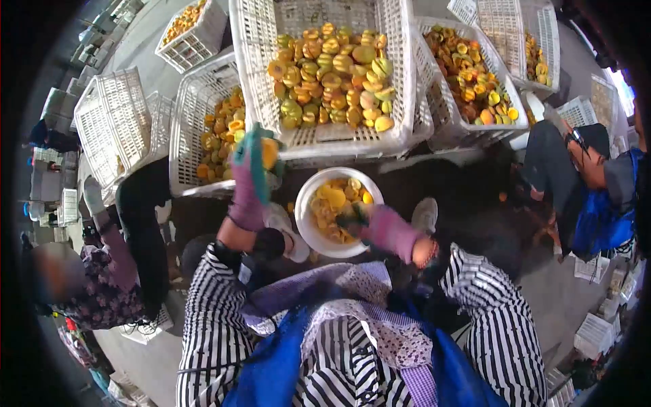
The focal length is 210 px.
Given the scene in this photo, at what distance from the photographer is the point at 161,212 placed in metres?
0.854

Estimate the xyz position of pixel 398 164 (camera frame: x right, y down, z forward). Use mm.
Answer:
(257, -168, 809)

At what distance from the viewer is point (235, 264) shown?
0.291 metres

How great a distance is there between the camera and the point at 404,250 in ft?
0.976

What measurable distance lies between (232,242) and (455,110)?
25.67 inches

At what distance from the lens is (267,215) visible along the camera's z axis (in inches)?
31.08

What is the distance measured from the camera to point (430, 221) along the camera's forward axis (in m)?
0.712

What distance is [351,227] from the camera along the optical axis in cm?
33.4

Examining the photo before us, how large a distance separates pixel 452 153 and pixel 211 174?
99.5 cm

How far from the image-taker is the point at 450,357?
16.8 centimetres

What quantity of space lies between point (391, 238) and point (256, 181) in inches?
8.53

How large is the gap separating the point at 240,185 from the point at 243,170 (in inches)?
0.88

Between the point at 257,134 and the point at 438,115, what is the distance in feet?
2.044

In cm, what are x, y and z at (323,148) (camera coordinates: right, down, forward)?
(-2.6, -13.3, 47.1)

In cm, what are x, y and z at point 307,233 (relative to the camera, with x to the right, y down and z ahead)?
(-8.0, 8.3, 61.1)

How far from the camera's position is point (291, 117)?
1.878 ft

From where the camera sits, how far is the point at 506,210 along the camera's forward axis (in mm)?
746
